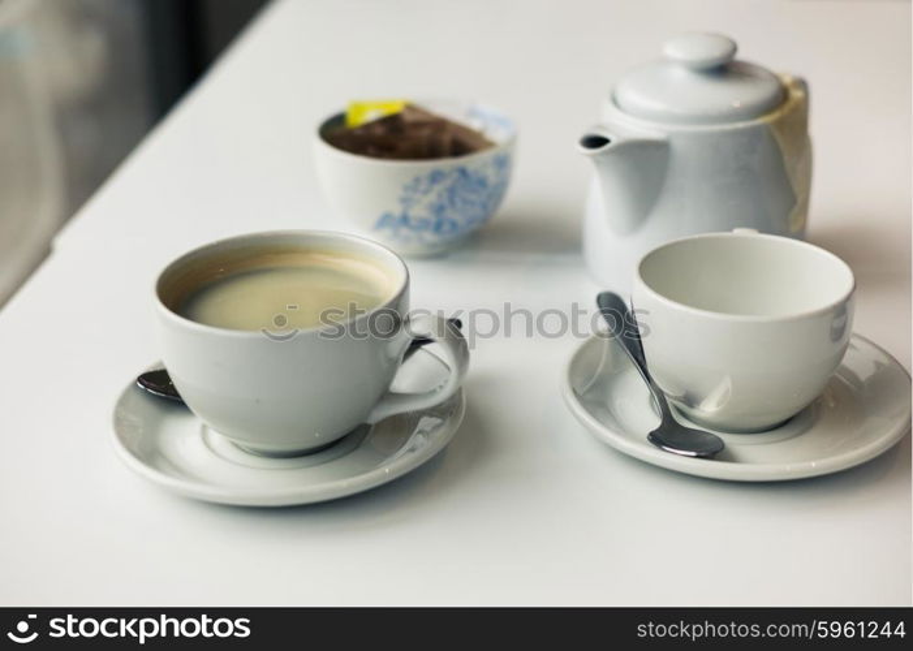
extra depth of the blue patterned bowl at (x=421, y=185) over the white coffee cup at (x=298, y=363):
218 mm.
the white teapot range from camera:
873 mm.
the teapot lid-the white saucer under empty cup at (x=750, y=457) closer to camera:
The white saucer under empty cup.
the empty white cup at (x=743, y=324) observed depth:
731 mm.
real distance the empty white cup at (x=743, y=324) to the blue patterned bowl at (x=421, y=185):
259 mm.
viewer distance to the point at (x=367, y=357):
736 mm.
the point at (x=238, y=469) z-depth:
750 mm.
lens-to-point at (x=705, y=203) distance:
882 mm.
